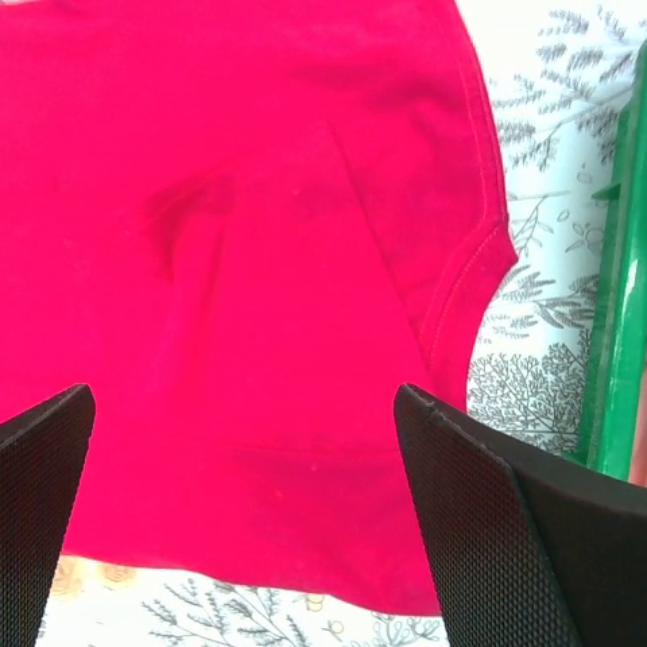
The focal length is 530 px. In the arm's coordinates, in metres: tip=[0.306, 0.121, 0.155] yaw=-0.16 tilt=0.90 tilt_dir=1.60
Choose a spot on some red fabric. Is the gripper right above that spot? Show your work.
Red fabric: at (221, 214)
Where the gripper would land: (307, 365)
Offset right in the image ≈ -0.048 m
Offset up in the image ≈ 0.085 m
Image right, in the arm's axes = (cos(yaw), sin(yaw)) = (cos(-0.16), sin(-0.16)) = (0.987, -0.159)
Image up, in the arm's axes = (-sin(yaw), cos(yaw)) = (0.159, 0.987)
Move = offset right × image right + offset up × image up = -0.048 × (0.987, -0.159) + 0.085 × (0.159, 0.987) = (-0.034, 0.092) m
Goal = tip + move = (0.306, 0.121) + (-0.034, 0.092) = (0.272, 0.213) m
Distance to move = √((-0.034)² + 0.092²) = 0.098 m
Lined up (within 0.02 m)? 0.098 ≥ 0.02, so no
